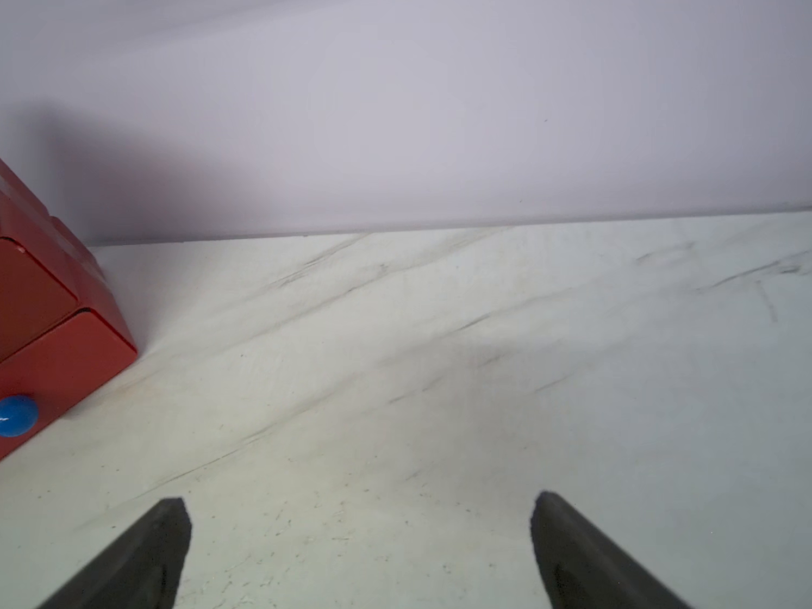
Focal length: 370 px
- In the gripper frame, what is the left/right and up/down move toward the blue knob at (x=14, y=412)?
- left: 0.275 metres, down: 0.115 metres
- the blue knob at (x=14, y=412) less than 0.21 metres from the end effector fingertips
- no
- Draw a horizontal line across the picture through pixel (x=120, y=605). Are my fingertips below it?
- no
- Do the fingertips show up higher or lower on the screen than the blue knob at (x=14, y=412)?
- lower
